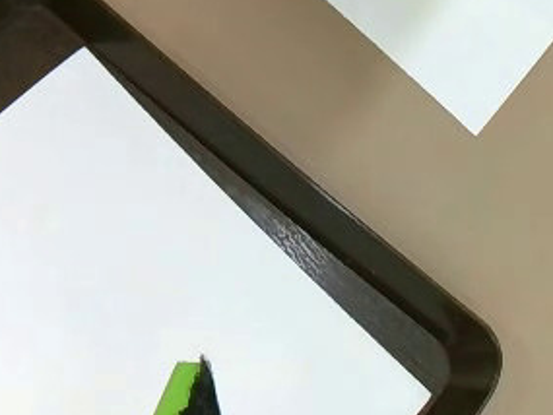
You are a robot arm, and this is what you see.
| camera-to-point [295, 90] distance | 17.3 in |
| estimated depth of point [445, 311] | 15.9 in |
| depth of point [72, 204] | 15.5 in |
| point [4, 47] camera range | 16.0 in |
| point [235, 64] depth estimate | 17.1 in |
